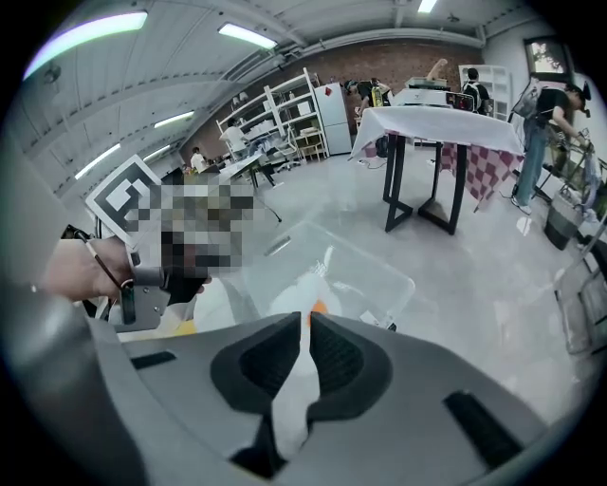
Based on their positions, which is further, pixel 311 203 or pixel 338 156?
pixel 338 156

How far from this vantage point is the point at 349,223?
1.133m

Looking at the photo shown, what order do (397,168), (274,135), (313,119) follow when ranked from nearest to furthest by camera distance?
1. (397,168)
2. (313,119)
3. (274,135)

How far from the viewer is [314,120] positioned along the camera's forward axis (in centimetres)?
271.6

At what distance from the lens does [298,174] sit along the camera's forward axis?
260.7 centimetres

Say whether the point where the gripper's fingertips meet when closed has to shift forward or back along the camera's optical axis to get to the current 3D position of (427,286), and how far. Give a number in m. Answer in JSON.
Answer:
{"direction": "forward", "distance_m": 0.496}

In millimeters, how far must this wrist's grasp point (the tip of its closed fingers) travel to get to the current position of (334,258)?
652

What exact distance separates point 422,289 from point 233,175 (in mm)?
1323

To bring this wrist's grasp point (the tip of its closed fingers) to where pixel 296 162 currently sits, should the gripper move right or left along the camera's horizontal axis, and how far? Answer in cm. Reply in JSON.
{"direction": "left", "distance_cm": 24.2}

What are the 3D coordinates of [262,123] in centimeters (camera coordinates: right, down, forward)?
(-115.8, -313.2, 300.4)

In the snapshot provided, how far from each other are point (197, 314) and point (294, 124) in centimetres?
406.7

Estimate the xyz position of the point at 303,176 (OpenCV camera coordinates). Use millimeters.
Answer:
(-66, -1219, 2427)

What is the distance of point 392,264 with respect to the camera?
0.764m

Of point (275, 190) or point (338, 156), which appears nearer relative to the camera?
point (275, 190)

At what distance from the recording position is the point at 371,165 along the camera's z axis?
2015 mm

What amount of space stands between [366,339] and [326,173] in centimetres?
250.7

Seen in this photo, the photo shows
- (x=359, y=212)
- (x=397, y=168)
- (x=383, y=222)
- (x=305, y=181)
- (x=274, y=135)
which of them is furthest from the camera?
(x=274, y=135)

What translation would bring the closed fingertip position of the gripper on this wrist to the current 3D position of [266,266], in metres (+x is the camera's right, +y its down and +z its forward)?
(-0.217, 0.070, 0.663)

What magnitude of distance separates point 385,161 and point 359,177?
807 millimetres

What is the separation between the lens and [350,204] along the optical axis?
1337 mm

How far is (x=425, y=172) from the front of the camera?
1.444 meters

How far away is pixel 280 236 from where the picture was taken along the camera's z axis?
2.557 feet

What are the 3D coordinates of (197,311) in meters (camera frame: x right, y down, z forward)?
(-0.542, 0.337, 0.573)

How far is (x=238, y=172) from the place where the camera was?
88.0 centimetres

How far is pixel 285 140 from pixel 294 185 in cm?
174.0

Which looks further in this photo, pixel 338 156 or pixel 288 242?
pixel 338 156

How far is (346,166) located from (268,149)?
4.421 feet
